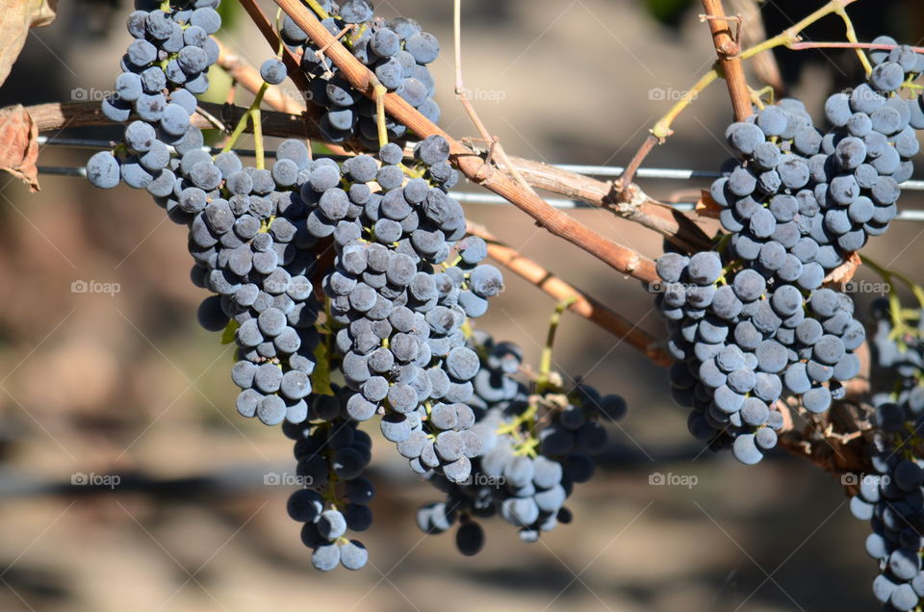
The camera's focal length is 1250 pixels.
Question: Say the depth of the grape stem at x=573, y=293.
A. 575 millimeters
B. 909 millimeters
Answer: A

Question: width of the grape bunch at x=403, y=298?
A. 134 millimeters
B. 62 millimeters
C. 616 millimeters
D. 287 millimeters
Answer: B

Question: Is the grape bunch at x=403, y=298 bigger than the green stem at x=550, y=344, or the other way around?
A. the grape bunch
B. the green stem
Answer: A

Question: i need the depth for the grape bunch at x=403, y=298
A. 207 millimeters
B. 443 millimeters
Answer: B

